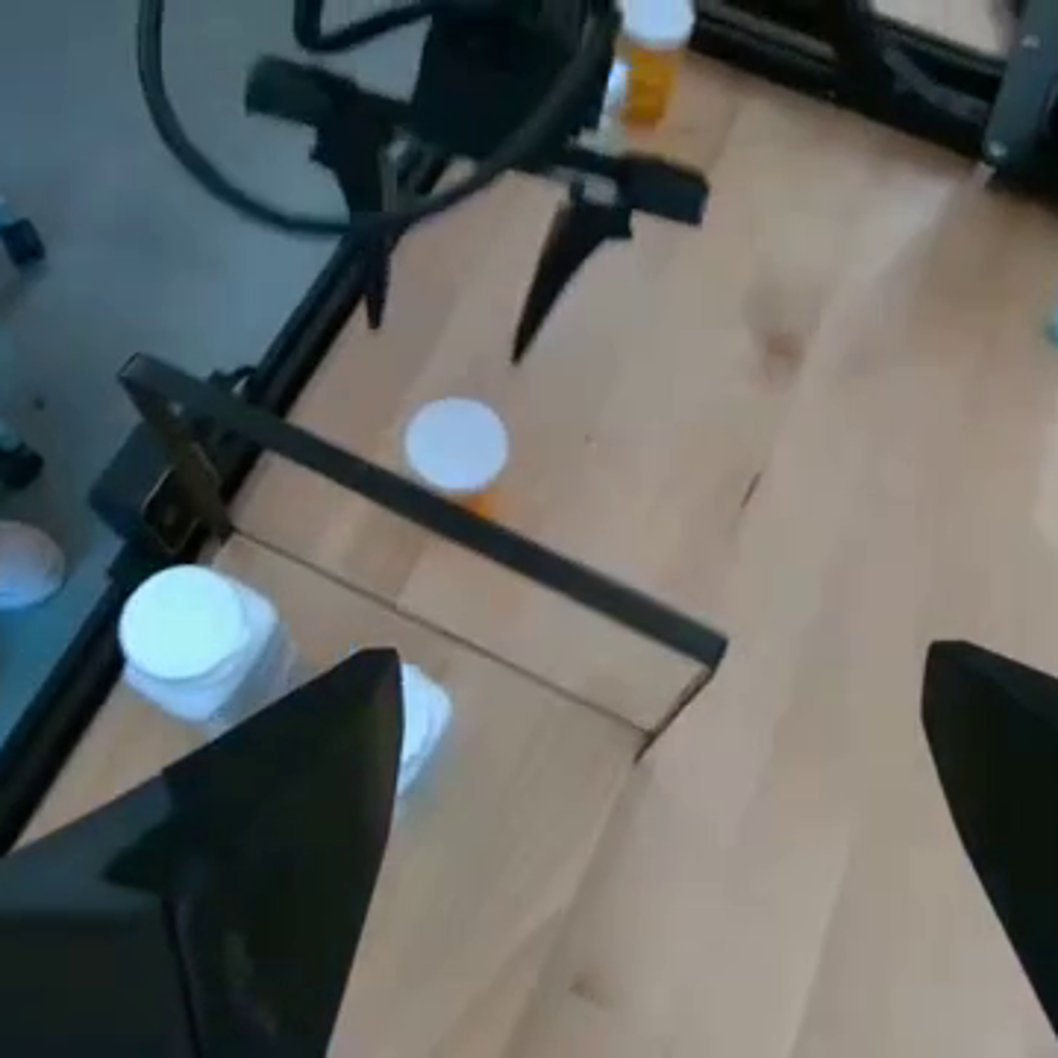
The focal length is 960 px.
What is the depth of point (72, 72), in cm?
161.5
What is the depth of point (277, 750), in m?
0.077
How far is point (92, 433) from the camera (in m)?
1.354
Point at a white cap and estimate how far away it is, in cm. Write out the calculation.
Position in the image: (456, 430)
Endpoints: (407, 445), (506, 445)
Size in pixels = 506 − 407 = 99 px
True size ≈ 4.3 cm
Depth = focal length × true size ÷ size in pixels = 960 × 4.3 ÷ 99 = 41.7 cm
